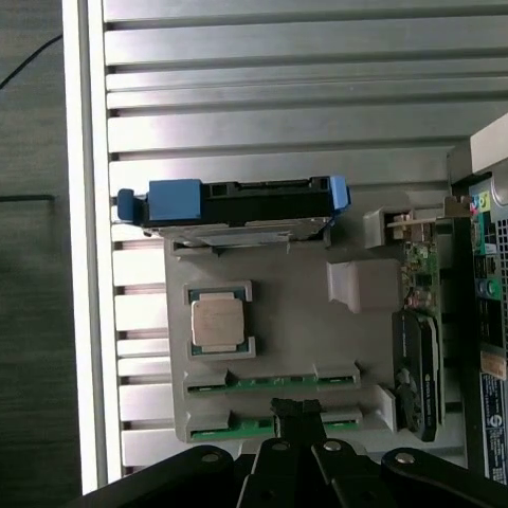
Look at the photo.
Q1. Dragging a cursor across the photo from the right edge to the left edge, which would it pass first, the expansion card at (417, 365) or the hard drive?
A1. the expansion card

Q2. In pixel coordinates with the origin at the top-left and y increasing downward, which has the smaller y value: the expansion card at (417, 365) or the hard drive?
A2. the hard drive

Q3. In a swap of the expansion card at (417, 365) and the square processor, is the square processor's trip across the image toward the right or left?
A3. right

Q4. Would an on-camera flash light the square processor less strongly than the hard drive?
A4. yes

